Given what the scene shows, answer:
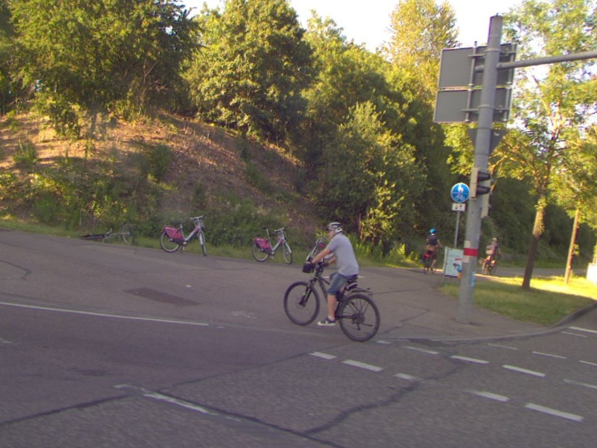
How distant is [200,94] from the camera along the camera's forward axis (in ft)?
119

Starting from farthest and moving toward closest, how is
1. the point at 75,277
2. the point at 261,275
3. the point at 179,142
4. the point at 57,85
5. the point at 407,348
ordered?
the point at 179,142 > the point at 57,85 > the point at 261,275 > the point at 75,277 > the point at 407,348

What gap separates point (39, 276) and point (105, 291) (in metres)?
1.36

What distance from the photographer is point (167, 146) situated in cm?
2762

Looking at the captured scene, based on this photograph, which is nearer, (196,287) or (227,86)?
(196,287)

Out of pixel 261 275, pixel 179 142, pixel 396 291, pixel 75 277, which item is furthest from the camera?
pixel 179 142

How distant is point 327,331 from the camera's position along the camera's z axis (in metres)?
9.73

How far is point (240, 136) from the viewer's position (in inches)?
1366

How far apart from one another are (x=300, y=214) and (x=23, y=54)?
13.9 meters

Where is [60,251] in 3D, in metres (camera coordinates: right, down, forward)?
(-5.59, 0.61, 13.55)

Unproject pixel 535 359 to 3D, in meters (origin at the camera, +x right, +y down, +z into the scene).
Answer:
(3.63, 2.00, 9.61)

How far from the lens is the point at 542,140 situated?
68.2 feet

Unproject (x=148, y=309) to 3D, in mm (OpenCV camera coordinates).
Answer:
(-2353, 1291, 9175)

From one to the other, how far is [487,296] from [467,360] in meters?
9.36

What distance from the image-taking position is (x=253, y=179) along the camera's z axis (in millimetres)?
28520

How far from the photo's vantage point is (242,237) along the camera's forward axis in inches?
821

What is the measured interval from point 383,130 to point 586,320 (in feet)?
67.0

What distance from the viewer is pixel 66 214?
19.4 meters

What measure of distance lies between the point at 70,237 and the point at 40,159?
824 centimetres

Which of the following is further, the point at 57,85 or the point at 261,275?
the point at 57,85

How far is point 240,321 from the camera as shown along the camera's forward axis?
9.39 metres

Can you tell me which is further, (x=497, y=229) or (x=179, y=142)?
(x=497, y=229)

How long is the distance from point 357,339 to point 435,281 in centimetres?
1313
